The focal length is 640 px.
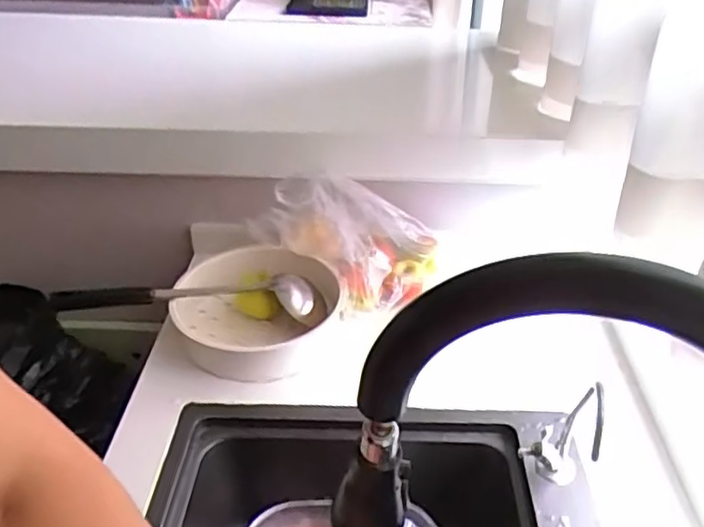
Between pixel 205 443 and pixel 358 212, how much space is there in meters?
0.35

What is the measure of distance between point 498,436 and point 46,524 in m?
0.53

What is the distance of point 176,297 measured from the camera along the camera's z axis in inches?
33.30

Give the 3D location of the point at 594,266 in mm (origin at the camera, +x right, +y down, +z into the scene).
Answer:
(99, 1, 255)

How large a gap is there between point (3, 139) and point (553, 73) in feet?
2.57

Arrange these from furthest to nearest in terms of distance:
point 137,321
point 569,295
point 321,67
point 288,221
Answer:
point 321,67 → point 137,321 → point 288,221 → point 569,295

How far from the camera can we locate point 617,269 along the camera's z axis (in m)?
0.25

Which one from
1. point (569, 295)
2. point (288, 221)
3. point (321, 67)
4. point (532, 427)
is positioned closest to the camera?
point (569, 295)

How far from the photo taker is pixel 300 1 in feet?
6.05

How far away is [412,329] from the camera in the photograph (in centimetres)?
30.3

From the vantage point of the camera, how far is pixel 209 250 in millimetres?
1018

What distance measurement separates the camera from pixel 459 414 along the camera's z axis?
0.77m

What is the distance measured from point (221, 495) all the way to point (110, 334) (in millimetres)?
445

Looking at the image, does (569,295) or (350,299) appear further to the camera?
(350,299)

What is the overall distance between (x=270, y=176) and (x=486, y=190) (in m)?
0.30

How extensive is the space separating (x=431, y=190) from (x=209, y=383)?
40.5 cm

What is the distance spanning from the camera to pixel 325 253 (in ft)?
2.83

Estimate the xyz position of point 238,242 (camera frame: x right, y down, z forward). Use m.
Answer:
(-0.174, -0.032, 0.995)

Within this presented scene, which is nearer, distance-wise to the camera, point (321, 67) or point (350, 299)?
point (350, 299)

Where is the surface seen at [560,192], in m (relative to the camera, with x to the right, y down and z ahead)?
(0.279, -0.095, 0.837)

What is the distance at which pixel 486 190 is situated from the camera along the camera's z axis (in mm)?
896

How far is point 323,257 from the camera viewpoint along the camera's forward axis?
871 mm
